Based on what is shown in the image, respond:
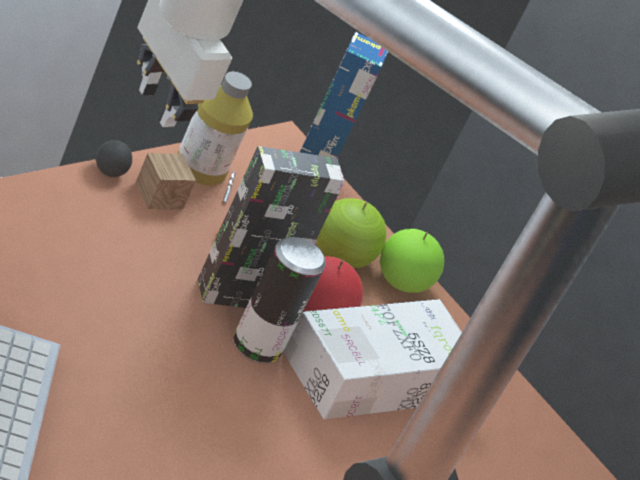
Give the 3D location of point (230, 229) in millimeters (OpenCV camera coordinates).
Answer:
(-91, -11, 2111)

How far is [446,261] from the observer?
9.277 ft

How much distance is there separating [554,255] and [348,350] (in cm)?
50.2

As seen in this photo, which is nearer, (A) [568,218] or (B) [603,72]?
(A) [568,218]

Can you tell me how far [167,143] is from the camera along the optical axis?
3586mm

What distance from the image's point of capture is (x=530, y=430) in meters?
2.198

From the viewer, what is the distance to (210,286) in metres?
2.143

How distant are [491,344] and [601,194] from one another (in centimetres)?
19.2

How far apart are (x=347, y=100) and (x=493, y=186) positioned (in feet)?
1.581

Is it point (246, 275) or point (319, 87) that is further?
point (319, 87)

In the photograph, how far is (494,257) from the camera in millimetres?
2760

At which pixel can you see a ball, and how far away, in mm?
(114, 158), 2231 mm

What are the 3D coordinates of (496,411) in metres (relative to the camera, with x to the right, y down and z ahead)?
(0.186, 0.181, 2.201)

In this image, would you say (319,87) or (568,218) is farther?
(319,87)

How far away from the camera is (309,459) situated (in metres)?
2.041

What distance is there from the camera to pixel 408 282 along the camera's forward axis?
7.421ft

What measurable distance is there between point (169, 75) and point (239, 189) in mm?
148

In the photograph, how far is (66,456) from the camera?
6.315 ft
